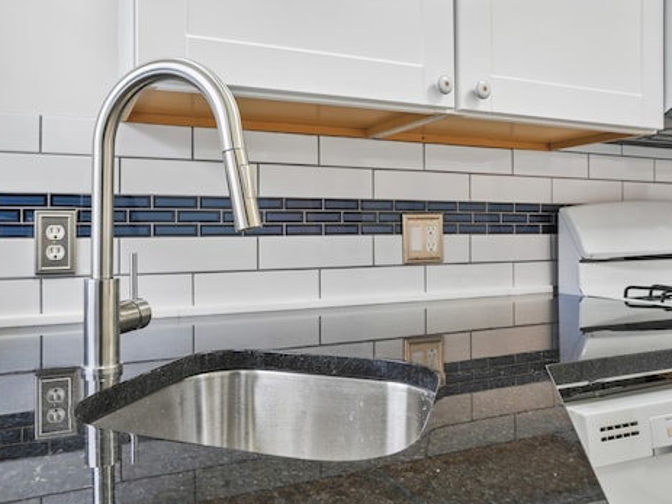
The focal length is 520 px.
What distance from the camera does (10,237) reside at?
963mm

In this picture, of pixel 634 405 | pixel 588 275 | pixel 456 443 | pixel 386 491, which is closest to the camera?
pixel 386 491

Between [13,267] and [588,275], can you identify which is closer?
[13,267]

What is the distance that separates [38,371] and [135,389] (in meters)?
0.15

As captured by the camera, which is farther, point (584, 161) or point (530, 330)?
point (584, 161)

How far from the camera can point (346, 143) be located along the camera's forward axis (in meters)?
1.29

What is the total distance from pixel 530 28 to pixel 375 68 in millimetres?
391

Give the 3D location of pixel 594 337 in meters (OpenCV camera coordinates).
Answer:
(0.45, 0.15, 0.96)

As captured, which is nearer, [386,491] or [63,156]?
[386,491]

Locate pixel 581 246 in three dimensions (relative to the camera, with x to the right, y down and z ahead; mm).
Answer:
(656, -17, 1464)

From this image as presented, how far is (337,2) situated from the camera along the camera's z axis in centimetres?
95

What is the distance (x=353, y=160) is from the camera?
4.26 feet

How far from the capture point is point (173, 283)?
1.11 meters

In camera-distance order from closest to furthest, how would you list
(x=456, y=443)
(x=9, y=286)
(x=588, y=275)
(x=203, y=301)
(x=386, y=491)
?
(x=386, y=491) → (x=456, y=443) → (x=9, y=286) → (x=203, y=301) → (x=588, y=275)

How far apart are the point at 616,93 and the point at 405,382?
90 centimetres

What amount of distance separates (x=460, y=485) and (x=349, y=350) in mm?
453

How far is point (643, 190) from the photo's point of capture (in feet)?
5.75

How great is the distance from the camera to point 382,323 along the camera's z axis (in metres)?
1.08

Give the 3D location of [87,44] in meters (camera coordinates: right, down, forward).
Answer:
(-0.52, -0.44, 1.04)

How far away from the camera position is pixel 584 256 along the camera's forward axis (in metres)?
1.46

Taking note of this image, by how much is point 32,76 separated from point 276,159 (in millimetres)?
540

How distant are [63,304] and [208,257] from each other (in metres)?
0.31

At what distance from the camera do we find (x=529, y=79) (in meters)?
1.14
